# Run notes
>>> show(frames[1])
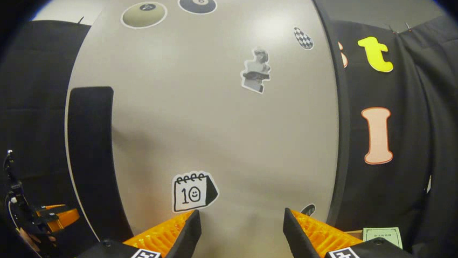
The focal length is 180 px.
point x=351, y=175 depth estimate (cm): 54.2
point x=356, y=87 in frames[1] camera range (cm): 57.3
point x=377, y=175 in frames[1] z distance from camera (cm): 49.0
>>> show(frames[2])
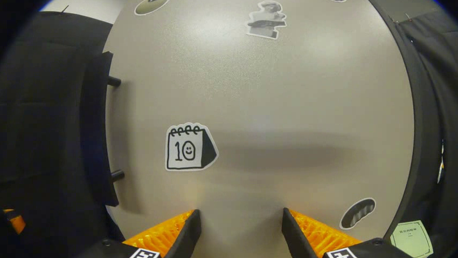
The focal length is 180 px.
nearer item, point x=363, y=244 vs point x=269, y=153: point x=363, y=244
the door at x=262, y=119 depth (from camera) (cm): 13.7
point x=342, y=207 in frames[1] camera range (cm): 53.3
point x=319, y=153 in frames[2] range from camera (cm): 13.1
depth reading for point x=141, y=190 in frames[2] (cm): 14.5
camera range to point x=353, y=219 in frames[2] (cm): 12.4
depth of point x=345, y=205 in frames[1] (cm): 53.1
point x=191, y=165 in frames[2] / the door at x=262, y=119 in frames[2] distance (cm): 7.4
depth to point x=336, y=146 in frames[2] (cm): 13.0
